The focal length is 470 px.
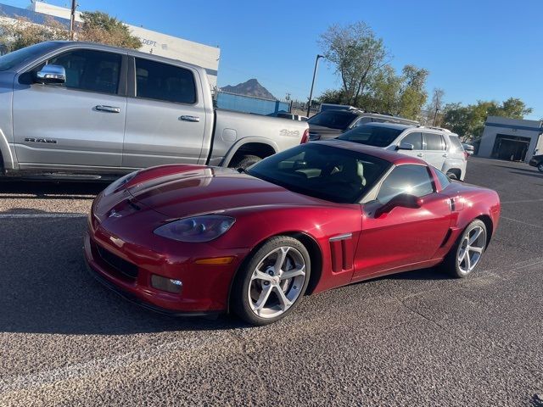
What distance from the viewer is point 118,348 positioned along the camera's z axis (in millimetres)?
2873

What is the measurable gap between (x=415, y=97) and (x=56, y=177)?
45.2 meters

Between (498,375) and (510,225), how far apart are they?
6420 millimetres

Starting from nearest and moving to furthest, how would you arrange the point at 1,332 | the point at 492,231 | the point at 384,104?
1. the point at 1,332
2. the point at 492,231
3. the point at 384,104

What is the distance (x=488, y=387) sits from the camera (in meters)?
3.12

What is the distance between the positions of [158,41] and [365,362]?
7050cm

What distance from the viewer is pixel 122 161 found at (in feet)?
19.9

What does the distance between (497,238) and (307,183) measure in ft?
15.4

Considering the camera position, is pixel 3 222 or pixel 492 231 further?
pixel 492 231

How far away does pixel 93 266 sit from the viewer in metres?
3.42

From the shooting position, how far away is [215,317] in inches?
127

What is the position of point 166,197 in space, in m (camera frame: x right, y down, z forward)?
(-0.80, -0.04, 3.59)

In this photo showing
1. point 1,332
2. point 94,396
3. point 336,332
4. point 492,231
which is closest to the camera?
point 94,396

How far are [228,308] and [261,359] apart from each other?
1.45ft

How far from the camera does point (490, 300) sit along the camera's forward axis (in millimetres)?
4691

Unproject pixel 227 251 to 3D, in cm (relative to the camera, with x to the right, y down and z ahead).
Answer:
(-29, 32, 311)

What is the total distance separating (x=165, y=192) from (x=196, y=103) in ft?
10.2

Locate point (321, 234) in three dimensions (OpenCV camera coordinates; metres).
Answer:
(0.38, 0.24, 3.58)

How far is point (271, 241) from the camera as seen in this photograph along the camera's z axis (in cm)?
328

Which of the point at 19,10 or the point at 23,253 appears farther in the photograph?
the point at 19,10

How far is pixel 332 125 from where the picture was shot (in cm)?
1471

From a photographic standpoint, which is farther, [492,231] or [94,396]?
[492,231]

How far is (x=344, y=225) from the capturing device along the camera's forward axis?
3744 millimetres
